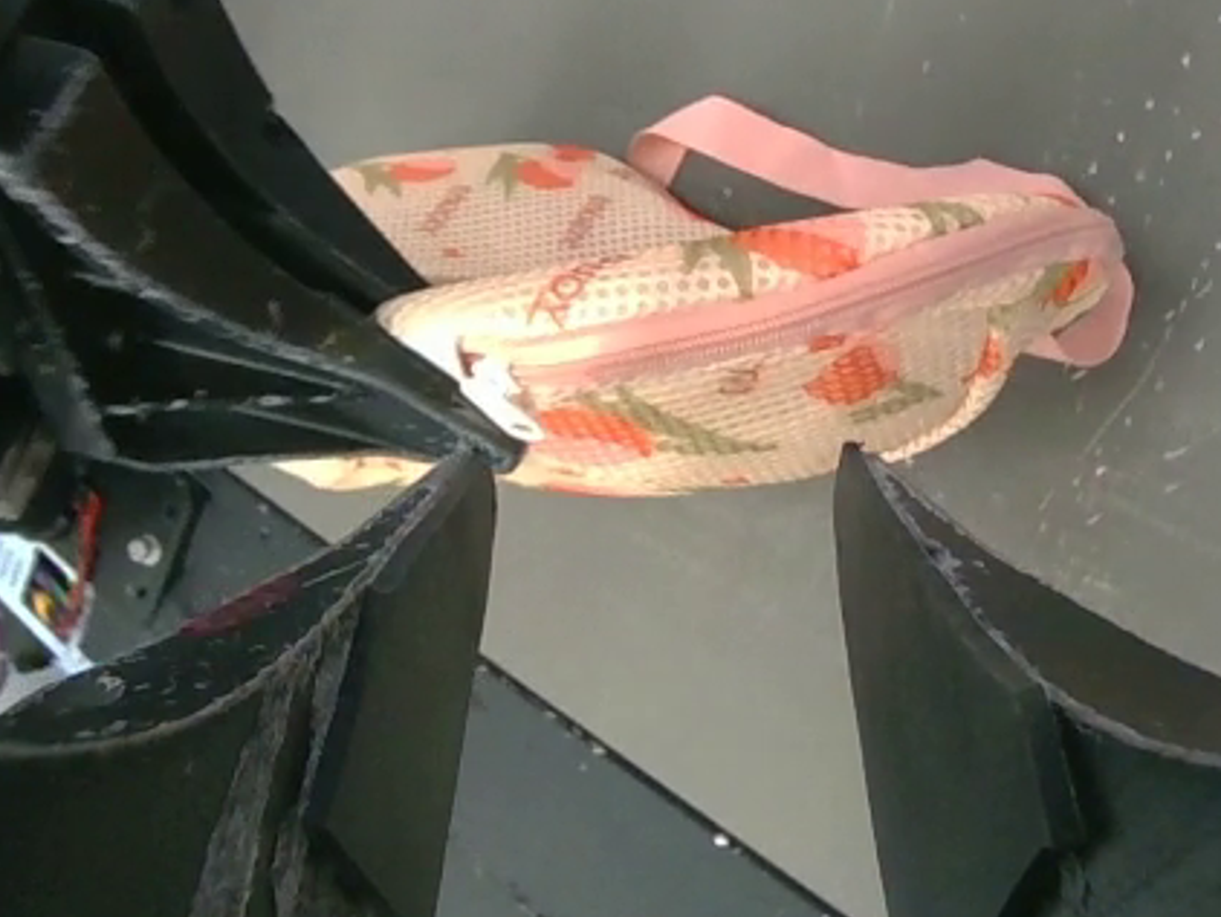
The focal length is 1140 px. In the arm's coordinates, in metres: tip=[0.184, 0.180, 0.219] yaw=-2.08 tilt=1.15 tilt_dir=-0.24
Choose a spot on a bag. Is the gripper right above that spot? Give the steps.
Bag: pixel (669, 354)
Spot straight below the gripper: (1041, 520)
Error right in the picture ~ -0.017 m
Error up in the picture ~ 0.022 m
Picture right, in the arm's axes = (cos(yaw), sin(yaw)) = (cos(-2.08), sin(-2.08)) = (-0.487, -0.873)
Picture up, in the arm's axes = (-sin(yaw), cos(yaw)) = (0.873, -0.487)
Move = error right * picture right + error up * picture up = -0.017 * (-0.487, -0.873) + 0.022 * (0.873, -0.487) = (0.027, 0.004) m
New position = tip + move = (0.184, 0.180) + (0.027, 0.004) = (0.211, 0.184) m
Distance to move = sqrt(0.027**2 + 0.004**2) = 0.027 m
Lined up (within 0.02 m)? 0.027 >= 0.02, so no
